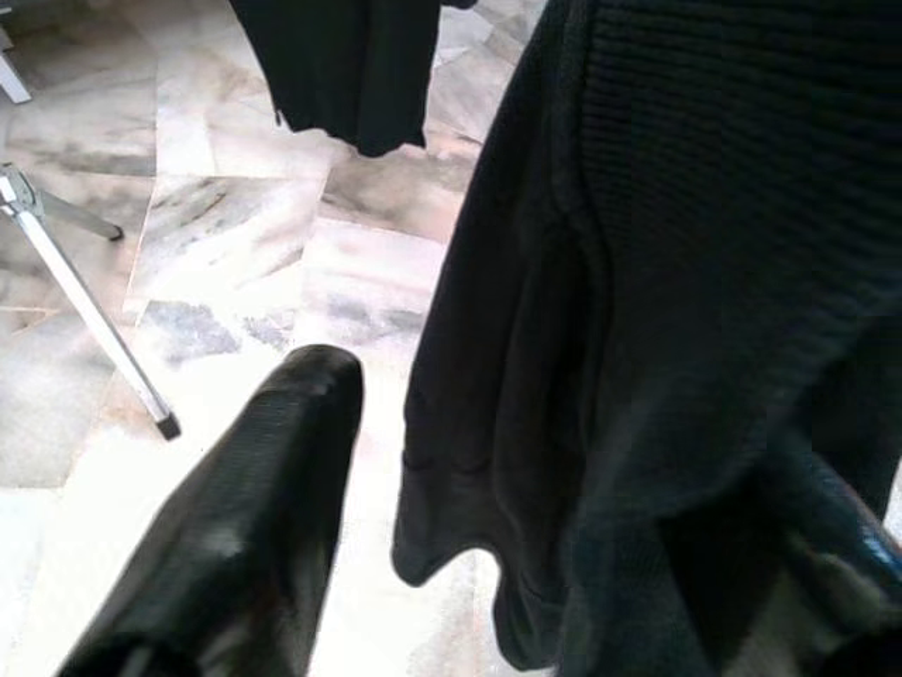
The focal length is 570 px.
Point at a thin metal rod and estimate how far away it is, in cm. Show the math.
Pixel: (66, 275)
Edges: (23, 211), (163, 419)
Size in the image = sqrt((163 - 23)^2 + (419 - 211)^2) = 251 px
True size: about 31.8 cm
Distance from the camera = focal length * true size / size in the image = 570 * 31.8 / 251 = 72.2 cm
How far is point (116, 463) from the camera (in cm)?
80.6
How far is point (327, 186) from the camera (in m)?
1.106
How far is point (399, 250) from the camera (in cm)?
101.9
